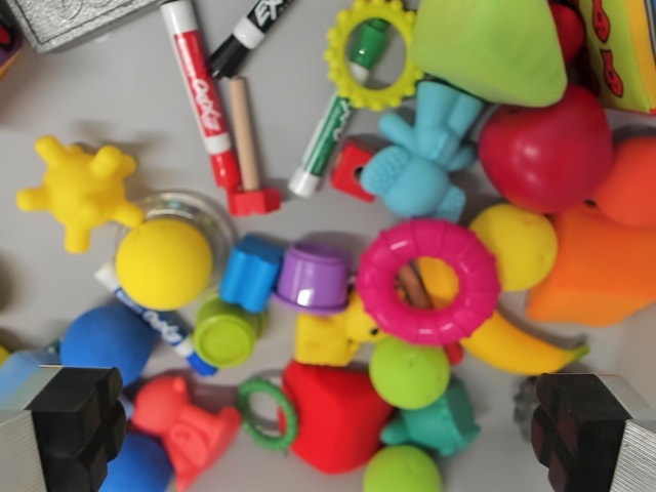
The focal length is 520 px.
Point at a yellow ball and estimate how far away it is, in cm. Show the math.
Position in the image: (165, 255)
Edges: (116, 264), (211, 264)
Size in pixels = 211 - 116 = 95 px
Physical size ≈ 6.1 cm
Depth = focal length · physical size / size in pixels = 520 · 6.1 / 95 = 33.4 cm
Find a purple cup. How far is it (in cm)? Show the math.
Position in the image: (313, 282)
Edges: (281, 272), (347, 285)
Size in pixels = √((347 - 281)² + (285 - 272)²) = 67 px
Physical size ≈ 4.8 cm
Depth = focal length · physical size / size in pixels = 520 · 4.8 / 67 = 37.3 cm
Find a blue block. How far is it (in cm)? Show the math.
Position in the image: (256, 258)
Edges: (240, 305), (262, 240)
Size in pixels = √((262 - 240)² + (305 - 240)²) = 69 px
Physical size ≈ 5.0 cm
Depth = focal length · physical size / size in pixels = 520 · 5.0 / 69 = 37.7 cm
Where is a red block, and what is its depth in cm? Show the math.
Position in the image: (342, 412)
Edges: (325, 473), (341, 369)
Size in pixels = √((341 - 325)² + (473 - 369)²) = 105 px
Physical size ≈ 8.2 cm
Depth = focal length · physical size / size in pixels = 520 · 8.2 / 105 = 40.6 cm
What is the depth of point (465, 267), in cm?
33.1
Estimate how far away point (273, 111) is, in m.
0.36
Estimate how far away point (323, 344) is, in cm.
39.2
